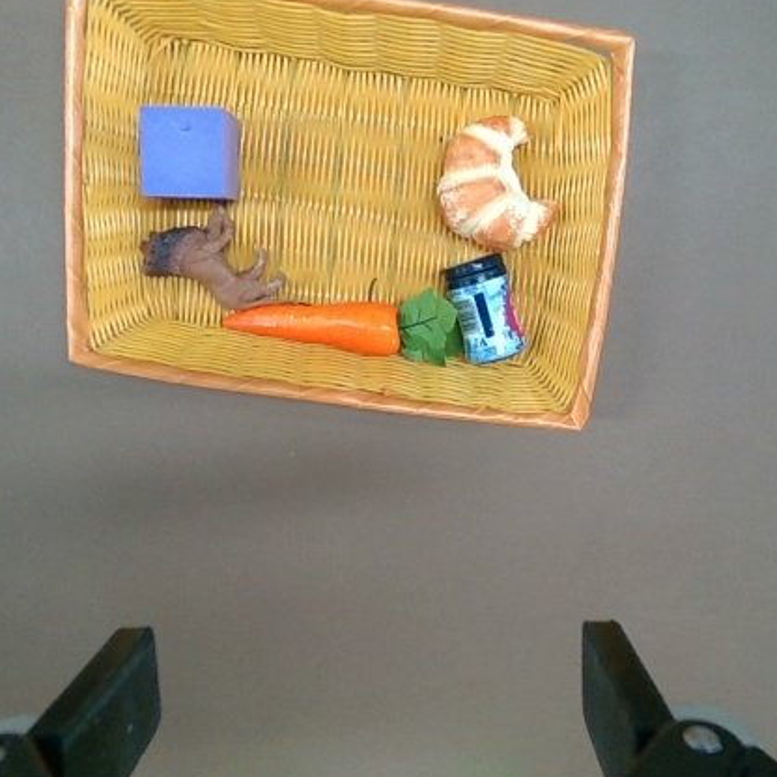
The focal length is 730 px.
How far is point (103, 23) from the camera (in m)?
0.502
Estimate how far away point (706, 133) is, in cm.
56.6
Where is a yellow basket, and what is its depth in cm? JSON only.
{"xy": [99, 165], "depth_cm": 52.6}
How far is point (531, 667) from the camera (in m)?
0.638
